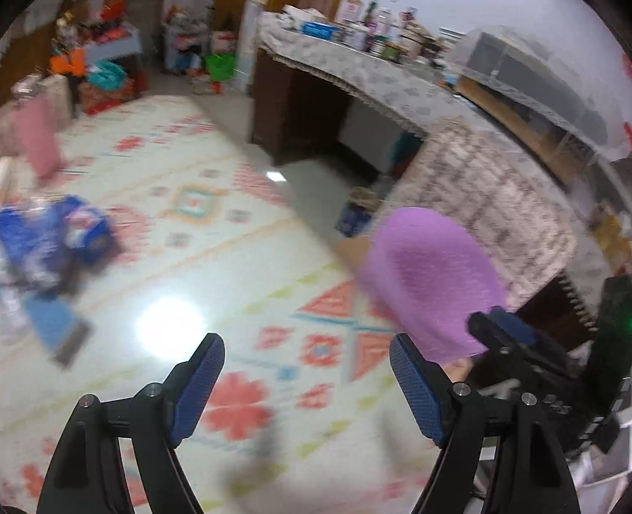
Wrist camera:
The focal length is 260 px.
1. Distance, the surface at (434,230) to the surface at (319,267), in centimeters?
It's about 21.3 cm.
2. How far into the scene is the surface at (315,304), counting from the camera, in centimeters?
Approximately 22.9 cm.
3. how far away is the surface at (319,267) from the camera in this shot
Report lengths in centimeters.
About 25.4 cm.
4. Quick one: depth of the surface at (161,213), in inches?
Looks like 9.7 in.
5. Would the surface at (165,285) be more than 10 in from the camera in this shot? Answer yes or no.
no
